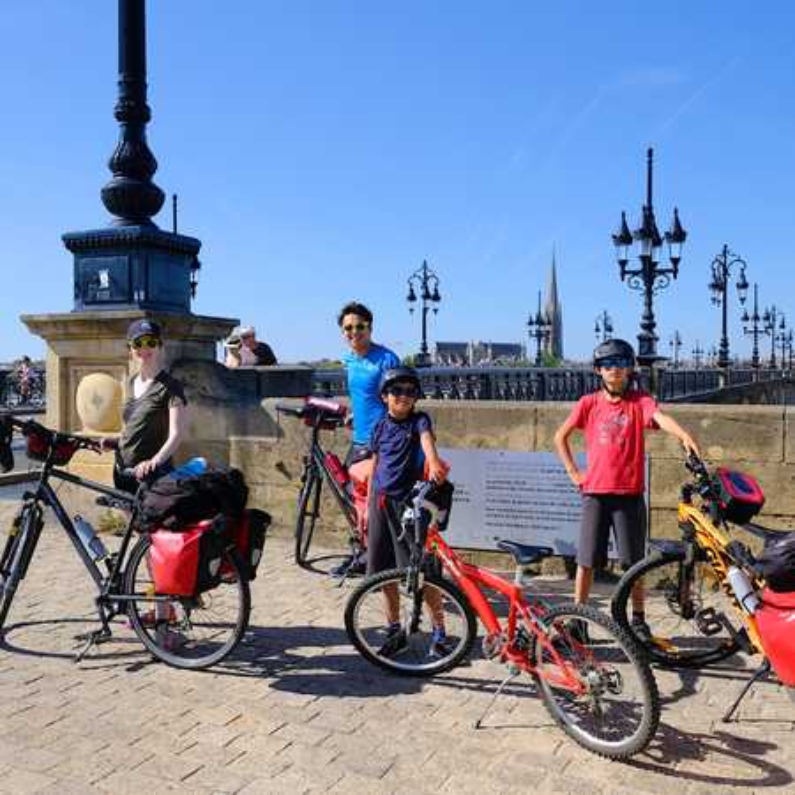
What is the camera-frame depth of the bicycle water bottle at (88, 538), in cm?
474.6
